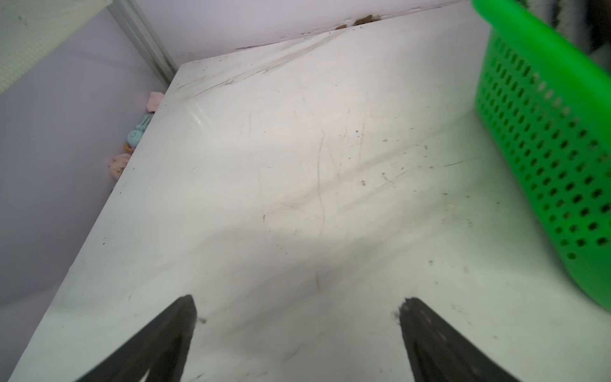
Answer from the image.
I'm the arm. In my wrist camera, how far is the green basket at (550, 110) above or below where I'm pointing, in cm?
up by 6.9 centimeters
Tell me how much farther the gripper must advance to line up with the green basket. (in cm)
about 7.1 centimeters
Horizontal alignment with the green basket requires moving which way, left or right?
right
